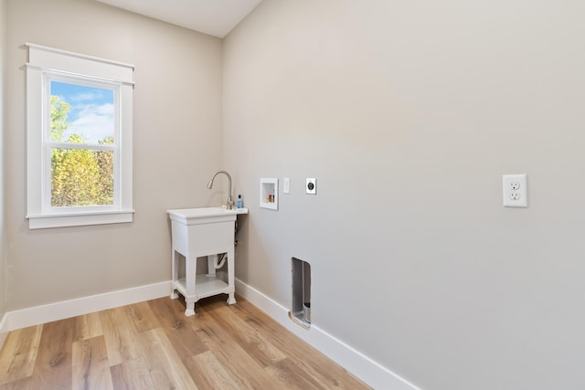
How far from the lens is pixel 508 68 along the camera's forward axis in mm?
1111

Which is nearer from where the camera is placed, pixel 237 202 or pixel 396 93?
pixel 396 93

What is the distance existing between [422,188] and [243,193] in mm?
1849

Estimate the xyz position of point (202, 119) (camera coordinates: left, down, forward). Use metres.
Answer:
(0.94, -0.79, 3.10)

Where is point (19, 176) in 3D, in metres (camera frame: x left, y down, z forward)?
(2.06, -0.14, 2.25)

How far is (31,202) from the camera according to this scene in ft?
7.49

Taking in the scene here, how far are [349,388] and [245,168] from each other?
195 cm

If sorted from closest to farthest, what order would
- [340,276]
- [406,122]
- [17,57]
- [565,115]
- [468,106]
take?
[565,115] → [468,106] → [406,122] → [340,276] → [17,57]

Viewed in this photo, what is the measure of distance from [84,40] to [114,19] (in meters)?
0.33

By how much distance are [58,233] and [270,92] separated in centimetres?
207

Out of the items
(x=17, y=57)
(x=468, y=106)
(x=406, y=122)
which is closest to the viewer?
(x=468, y=106)

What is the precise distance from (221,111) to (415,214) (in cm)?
244

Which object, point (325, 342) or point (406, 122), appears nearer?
point (406, 122)

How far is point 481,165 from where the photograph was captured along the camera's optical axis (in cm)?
119

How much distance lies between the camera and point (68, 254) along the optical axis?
2.46 metres

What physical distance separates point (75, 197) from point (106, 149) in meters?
0.48

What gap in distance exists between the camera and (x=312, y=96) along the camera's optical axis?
80.4 inches

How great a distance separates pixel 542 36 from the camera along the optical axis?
103cm

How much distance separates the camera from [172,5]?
258cm

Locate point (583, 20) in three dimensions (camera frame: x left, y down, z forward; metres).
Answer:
(-0.93, -0.56, 0.95)

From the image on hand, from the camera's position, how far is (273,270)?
248 centimetres

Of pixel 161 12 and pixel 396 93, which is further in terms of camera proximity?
pixel 161 12

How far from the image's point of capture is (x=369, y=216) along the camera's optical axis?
1.65 meters
